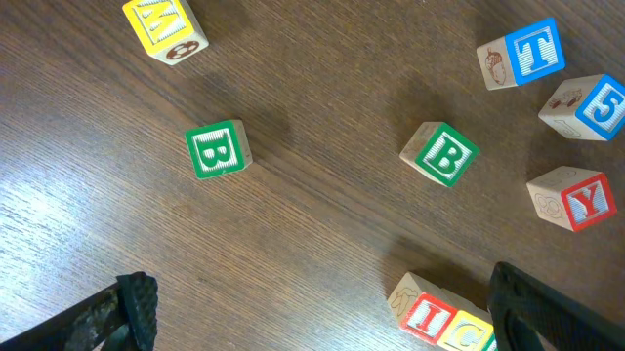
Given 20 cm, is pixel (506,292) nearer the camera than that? Yes
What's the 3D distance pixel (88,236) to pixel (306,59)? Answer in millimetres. Approx. 199 mm
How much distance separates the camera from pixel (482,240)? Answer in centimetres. Approx. 23.5 cm
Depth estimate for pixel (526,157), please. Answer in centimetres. Approx. 22.6 cm
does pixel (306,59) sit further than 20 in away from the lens No
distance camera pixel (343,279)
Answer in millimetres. Approx. 236 mm
